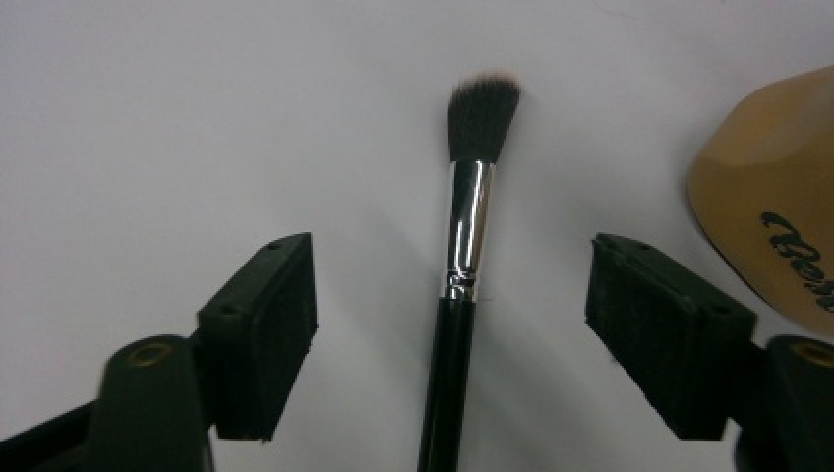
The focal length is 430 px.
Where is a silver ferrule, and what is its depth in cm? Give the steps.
Location: (473, 172)
Edge pixels: (460, 299), (474, 162)
Size in the image = sqrt((474 - 460)^2 + (299 - 162)^2) = 138 px
True size: about 4.4 cm
Depth = focal length * true size / size in the image = 430 * 4.4 / 138 = 13.7 cm
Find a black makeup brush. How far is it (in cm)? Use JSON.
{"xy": [484, 99], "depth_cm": 14.0}
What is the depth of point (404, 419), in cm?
13.7
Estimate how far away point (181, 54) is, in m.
0.17
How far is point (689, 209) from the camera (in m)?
0.14
